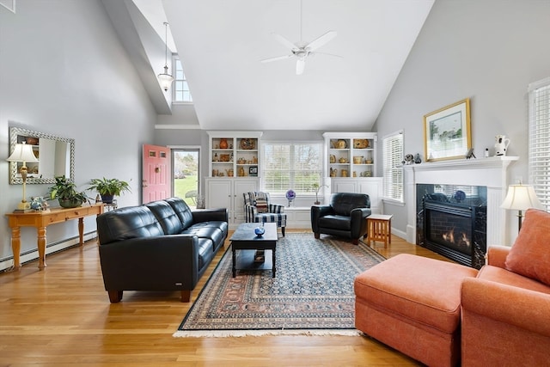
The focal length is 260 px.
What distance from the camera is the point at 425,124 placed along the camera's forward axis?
173 inches

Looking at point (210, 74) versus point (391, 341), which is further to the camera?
point (210, 74)

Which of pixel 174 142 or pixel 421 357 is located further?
pixel 174 142

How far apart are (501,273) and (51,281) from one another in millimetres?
4529

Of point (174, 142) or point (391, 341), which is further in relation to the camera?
point (174, 142)

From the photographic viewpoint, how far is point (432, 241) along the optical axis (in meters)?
4.31

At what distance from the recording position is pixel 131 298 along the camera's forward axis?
2.63 metres

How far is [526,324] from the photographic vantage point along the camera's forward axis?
4.24 ft

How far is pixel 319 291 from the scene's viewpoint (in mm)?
2793

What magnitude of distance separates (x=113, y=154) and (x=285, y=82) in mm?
4074

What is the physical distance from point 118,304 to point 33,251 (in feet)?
7.77

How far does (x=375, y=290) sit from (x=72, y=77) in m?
5.60

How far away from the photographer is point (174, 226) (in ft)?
11.8

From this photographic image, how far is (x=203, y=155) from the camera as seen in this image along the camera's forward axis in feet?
22.6

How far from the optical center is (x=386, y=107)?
595cm

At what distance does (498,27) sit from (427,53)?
1.38 meters

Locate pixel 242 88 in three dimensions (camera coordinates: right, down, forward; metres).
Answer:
(-0.71, -2.10, 5.70)

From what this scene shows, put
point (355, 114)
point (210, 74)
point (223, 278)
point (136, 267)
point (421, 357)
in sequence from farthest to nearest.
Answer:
point (355, 114)
point (210, 74)
point (223, 278)
point (136, 267)
point (421, 357)

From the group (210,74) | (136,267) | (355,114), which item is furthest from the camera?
(355,114)

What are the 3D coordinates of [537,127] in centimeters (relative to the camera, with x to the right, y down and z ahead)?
(267, -57, 262)

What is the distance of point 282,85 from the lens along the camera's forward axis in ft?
18.4

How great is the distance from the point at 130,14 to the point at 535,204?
6.96m

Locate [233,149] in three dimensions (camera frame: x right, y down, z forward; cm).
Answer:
(-108, -89, 666)
